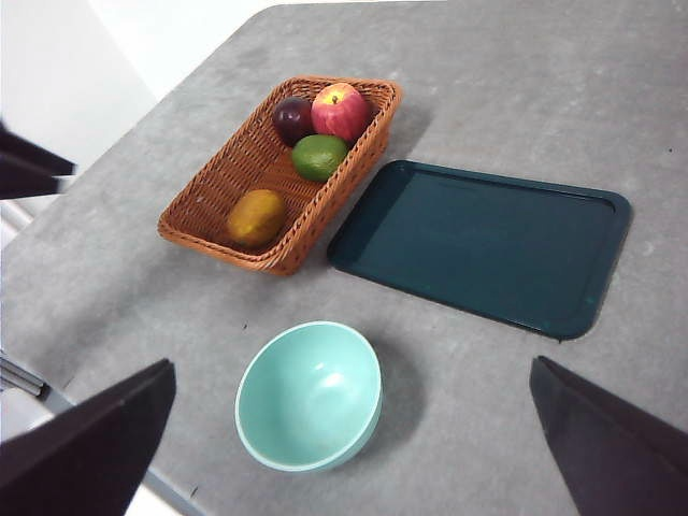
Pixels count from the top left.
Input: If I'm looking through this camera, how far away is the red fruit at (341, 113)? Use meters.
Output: 0.556 meters
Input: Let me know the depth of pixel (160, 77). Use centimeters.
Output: 139.0 centimeters
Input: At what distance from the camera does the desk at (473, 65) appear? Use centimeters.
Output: 65.6 centimeters
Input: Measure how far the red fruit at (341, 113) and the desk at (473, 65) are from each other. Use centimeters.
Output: 22.3 centimeters
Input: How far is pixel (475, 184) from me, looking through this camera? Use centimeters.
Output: 52.0 centimeters
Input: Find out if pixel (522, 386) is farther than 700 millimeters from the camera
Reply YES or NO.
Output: NO
